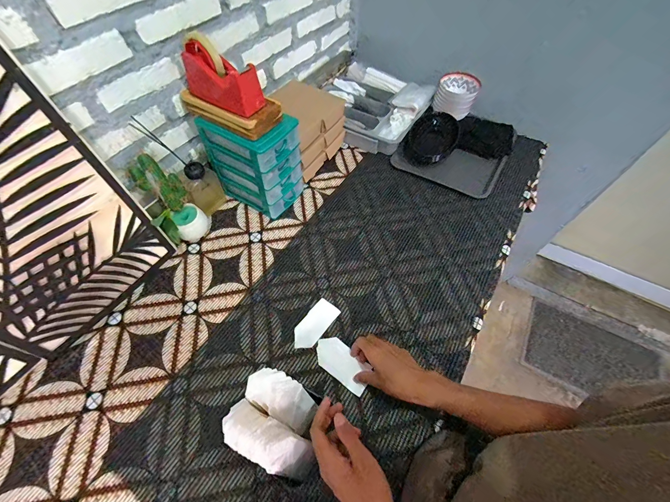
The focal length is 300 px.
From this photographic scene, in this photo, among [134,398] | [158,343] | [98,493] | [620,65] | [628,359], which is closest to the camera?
[98,493]

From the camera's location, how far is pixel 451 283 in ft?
2.15

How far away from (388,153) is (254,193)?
412mm

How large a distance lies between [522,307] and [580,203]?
1.807 feet

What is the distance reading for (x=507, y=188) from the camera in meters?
0.80

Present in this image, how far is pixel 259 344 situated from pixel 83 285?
0.34 metres

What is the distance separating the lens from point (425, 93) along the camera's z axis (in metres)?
0.90

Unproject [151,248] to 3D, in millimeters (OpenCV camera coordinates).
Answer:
(-397, -6, 639)

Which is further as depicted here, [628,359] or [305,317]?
[628,359]

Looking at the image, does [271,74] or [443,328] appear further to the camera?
[271,74]

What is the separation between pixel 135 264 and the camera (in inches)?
24.49

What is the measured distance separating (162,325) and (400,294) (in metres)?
0.50

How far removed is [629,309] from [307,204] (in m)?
1.59

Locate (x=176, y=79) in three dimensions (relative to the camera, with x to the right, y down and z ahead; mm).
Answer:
(-325, -352, 605)

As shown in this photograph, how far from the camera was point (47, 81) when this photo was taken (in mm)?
438

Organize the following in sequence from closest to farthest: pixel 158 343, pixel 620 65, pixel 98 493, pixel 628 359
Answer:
pixel 98 493, pixel 158 343, pixel 620 65, pixel 628 359

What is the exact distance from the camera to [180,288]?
2.103 ft

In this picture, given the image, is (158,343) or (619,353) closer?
(158,343)

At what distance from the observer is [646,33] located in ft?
2.09

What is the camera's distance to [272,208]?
725mm

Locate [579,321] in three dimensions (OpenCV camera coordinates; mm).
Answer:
(1164, 338, 1408)

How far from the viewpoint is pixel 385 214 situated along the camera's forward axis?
2.487ft

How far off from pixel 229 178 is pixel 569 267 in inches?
66.11
